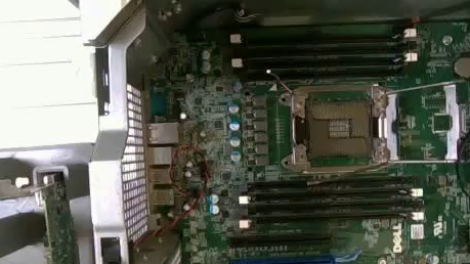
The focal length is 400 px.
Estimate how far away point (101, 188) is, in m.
0.21
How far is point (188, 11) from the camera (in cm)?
30.2
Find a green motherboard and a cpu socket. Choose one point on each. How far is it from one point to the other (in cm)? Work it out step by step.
Green motherboard: at (375, 230), depth ~ 36.3 cm
Cpu socket: at (340, 135), depth ~ 35.5 cm
Difference in the image plane ~ 9.2 cm
Depth difference = 36.3 - 35.5 = 0.8 cm
Total distance = sqrt(difference in the image plane**2 + depth difference**2) = sqrt(9.2**2 + 0.8**2) = 9.2 cm
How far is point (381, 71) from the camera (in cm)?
35.4
